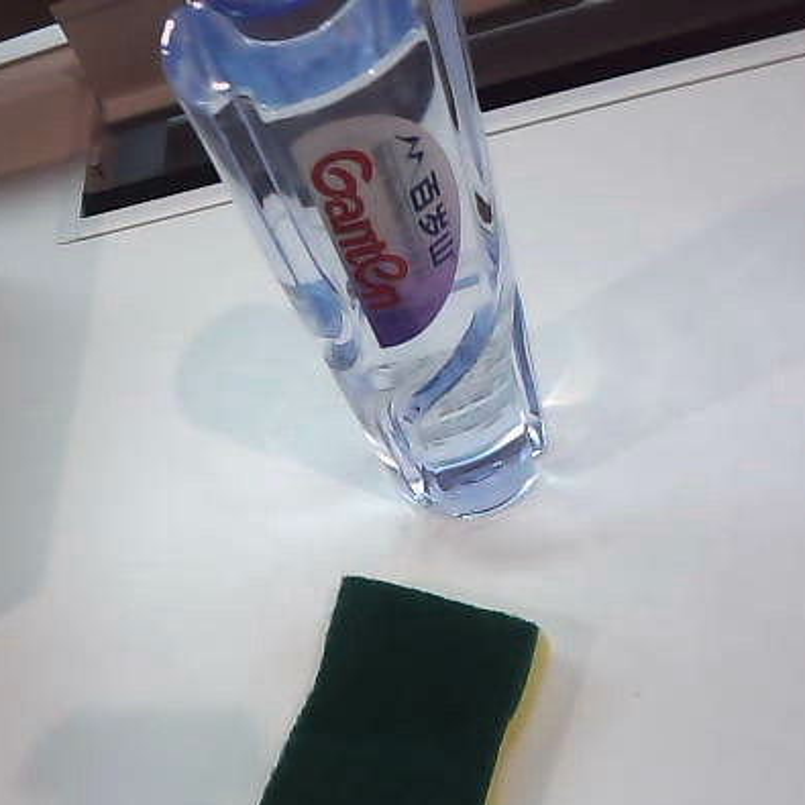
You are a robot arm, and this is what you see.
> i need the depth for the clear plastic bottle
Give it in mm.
187 millimeters
